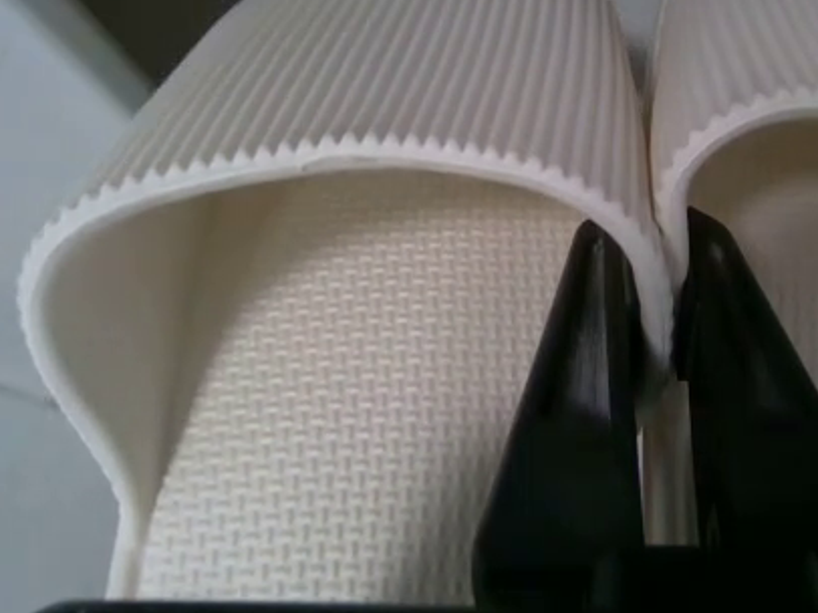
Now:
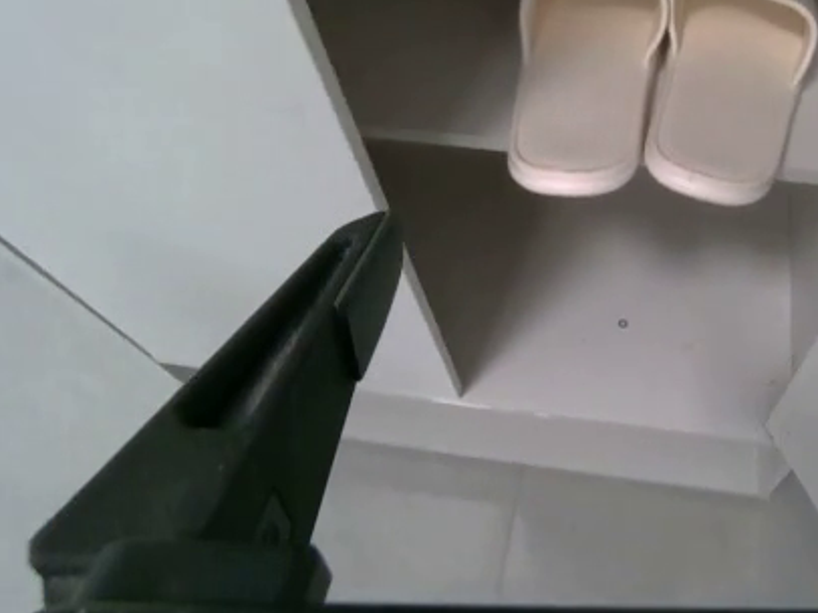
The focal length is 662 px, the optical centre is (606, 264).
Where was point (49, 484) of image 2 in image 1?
out of view
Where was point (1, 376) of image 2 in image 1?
out of view
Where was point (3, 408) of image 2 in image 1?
out of view
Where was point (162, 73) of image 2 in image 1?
out of view
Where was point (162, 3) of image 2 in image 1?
out of view
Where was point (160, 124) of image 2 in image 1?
out of view
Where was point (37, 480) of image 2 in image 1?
out of view
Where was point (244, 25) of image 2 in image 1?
out of view
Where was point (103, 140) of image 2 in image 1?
out of view
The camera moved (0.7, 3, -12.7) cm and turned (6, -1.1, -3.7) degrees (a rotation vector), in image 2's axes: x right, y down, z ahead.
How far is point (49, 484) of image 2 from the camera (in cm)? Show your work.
Match in image 1: out of view, so can't triangulate
Depth by eye ≈ 68.9 cm
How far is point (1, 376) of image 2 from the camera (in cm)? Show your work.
Match in image 1: out of view, so can't triangulate
Depth by eye ≈ 76.8 cm
